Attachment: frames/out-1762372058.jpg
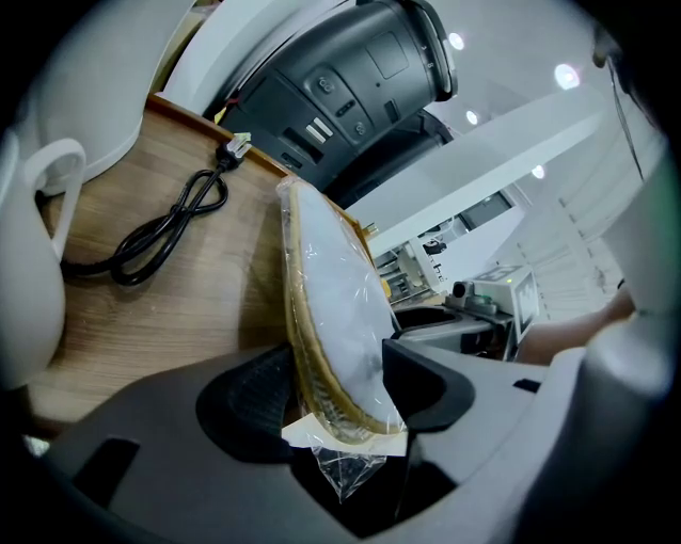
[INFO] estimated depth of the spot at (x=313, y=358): 4 in
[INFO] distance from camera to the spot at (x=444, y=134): 26 in
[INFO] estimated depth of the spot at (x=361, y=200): 30 in
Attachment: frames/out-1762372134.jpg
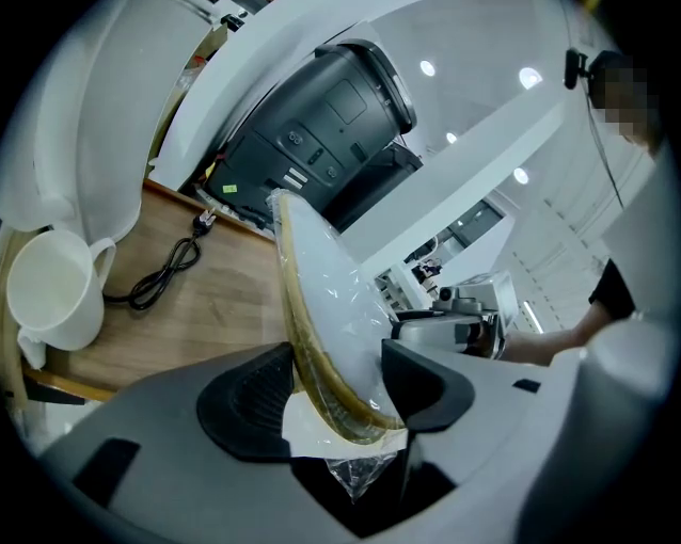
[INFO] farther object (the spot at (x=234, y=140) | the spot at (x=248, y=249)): The spot at (x=234, y=140)
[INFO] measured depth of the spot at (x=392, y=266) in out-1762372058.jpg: 54 in
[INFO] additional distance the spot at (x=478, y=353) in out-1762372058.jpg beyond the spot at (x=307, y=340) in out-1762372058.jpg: 1 in
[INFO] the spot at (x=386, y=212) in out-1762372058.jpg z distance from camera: 26 in
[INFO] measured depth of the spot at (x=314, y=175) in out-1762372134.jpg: 25 in
